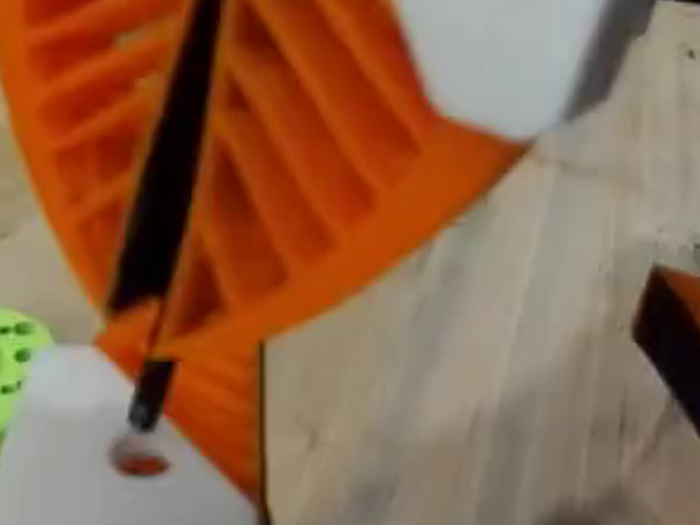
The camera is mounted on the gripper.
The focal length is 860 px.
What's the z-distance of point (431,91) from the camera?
Roughly 80 millimeters.
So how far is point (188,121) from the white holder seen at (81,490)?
Around 51 millimeters.
